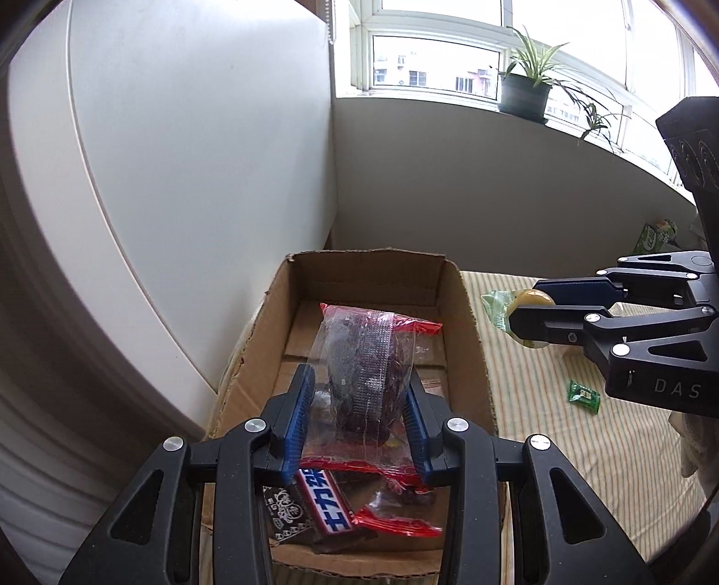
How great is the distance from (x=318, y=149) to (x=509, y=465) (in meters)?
0.57

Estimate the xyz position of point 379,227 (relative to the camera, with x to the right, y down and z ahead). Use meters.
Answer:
(0.056, -0.183, 0.769)

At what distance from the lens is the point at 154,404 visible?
14.3 centimetres

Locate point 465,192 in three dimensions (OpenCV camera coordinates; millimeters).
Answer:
(280, -264, 670)

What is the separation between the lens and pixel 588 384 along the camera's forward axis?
0.696 ft

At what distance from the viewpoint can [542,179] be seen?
0.60m

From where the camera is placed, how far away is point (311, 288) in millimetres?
296

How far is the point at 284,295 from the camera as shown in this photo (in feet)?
0.85

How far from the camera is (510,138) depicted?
551 mm

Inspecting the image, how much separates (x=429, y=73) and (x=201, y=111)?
1.34m

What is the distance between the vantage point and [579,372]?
225 millimetres

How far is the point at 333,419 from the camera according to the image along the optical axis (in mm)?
86

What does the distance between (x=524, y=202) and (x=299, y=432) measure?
0.81m

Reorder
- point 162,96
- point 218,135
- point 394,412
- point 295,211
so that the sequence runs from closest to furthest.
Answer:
point 394,412 < point 162,96 < point 218,135 < point 295,211

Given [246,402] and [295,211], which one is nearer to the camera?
[246,402]

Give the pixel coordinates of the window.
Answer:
(435, 65)

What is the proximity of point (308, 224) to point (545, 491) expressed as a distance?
498 millimetres

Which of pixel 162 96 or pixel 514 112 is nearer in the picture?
pixel 162 96
